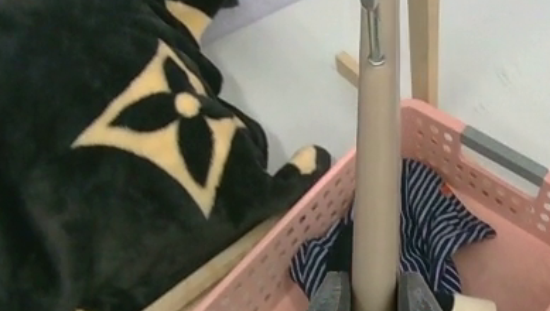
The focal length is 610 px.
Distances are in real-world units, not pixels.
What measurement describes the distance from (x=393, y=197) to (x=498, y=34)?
1.949 feet

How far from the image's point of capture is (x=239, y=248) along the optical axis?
521 mm

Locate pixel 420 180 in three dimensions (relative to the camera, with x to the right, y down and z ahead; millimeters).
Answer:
(129, 21, 527)

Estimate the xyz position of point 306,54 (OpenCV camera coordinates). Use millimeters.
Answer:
(38, -114, 712)

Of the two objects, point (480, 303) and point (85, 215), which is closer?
point (480, 303)

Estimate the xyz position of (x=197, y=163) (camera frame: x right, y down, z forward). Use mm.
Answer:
(-53, 6, 458)

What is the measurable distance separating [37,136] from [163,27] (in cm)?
15.4

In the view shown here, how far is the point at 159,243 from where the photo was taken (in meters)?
0.478

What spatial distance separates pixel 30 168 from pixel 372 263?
367 millimetres

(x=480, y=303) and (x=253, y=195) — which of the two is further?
(x=253, y=195)

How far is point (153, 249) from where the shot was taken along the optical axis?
47.9 centimetres

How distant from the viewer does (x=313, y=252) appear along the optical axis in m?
0.490

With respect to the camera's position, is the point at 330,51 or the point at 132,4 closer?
the point at 132,4

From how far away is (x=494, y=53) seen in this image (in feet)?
2.147

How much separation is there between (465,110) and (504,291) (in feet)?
0.676

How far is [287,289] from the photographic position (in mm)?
532

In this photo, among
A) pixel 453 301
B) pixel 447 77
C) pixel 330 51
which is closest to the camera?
pixel 453 301

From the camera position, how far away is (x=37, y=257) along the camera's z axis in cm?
45.9

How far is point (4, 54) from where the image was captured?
1.589ft

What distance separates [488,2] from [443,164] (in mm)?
265

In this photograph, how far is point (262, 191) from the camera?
47.5 centimetres

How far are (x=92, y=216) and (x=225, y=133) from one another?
0.361 ft

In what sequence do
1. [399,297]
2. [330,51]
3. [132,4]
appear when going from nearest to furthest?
1. [399,297]
2. [132,4]
3. [330,51]
